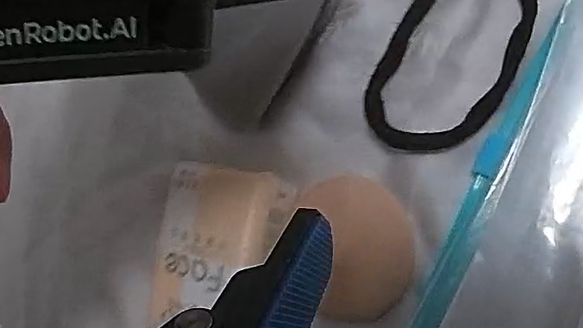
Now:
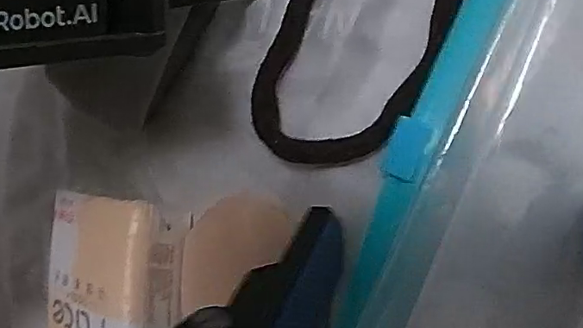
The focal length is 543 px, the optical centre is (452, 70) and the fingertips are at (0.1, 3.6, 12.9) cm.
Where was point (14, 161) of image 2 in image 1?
[114, 142]
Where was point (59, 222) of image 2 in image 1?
[177, 189]
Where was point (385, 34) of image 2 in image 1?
[468, 61]
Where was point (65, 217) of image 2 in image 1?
[185, 184]
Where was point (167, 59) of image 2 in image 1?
[290, 63]
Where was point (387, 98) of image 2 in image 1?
[469, 108]
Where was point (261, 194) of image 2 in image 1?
[364, 174]
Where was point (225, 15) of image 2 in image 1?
[333, 34]
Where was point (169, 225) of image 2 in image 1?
[283, 194]
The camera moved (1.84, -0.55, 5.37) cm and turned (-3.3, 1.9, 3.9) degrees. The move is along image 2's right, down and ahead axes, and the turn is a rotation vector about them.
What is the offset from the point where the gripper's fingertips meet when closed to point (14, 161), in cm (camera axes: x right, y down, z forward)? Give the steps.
Match in image 1: (114, 142)
Lens distortion: too large to triangulate
Estimated depth ≈ 18.5 cm
Right of the camera ≈ -20.1 cm
Down from the camera ≈ 4.2 cm
Offset = (right, down, depth) − fingertips = (-20.1, 4.2, 18.5) − (0.1, 3.6, 12.9) = (-20.2, 0.6, 5.6) cm
Between the fingers? no
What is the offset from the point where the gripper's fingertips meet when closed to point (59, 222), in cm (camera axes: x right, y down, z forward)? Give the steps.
Match in image 1: (177, 189)
Lens distortion: too large to triangulate
Estimated depth ≈ 13.5 cm
Right of the camera ≈ -12.7 cm
Down from the camera ≈ 4.9 cm
Offset = (right, down, depth) − fingertips = (-12.7, 4.9, 13.5) − (0.1, 3.6, 12.9) = (-12.8, 1.3, 0.6) cm
Between the fingers? no
